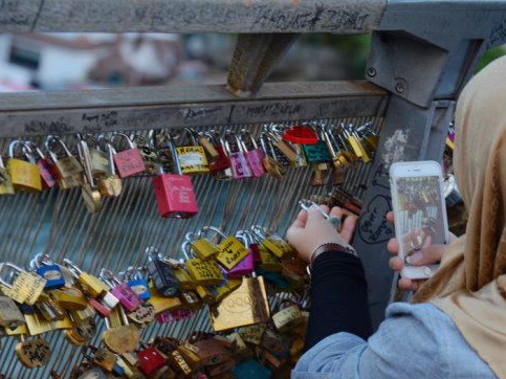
Across, is the white smartphone bigger than 0.1 m? Yes or no?
Answer:
no
i wonder if the padlock at (175, 190) is wider than 0.03 m
Yes or no?
Answer:
yes
How long is the padlock at (175, 190) from one end to the other? No need to be exact. Tell me briefly.
Answer:
0.1 m end to end.
From this vantage point, how far off is the padlock at (175, 190)? No need to be exact. Tell me briefly.
Answer:
I'd say 1.4 m.
Let me know the depth of the white smartphone. No need to be exact. Tell me briefly.
Answer:
Estimated at 1.4 m.
